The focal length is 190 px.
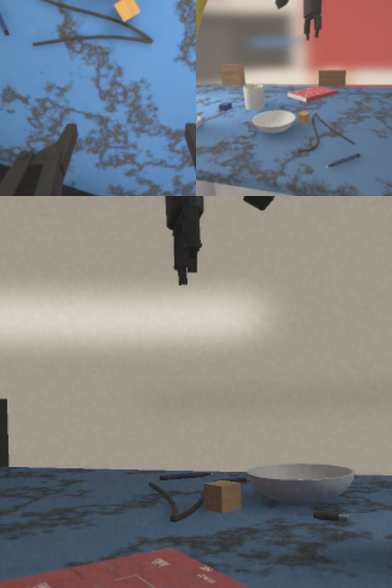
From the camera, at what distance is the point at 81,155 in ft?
1.92

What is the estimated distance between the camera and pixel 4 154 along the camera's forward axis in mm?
628

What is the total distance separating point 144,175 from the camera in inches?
23.48

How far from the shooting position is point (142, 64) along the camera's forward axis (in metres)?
0.40

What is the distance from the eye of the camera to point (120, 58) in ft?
1.31
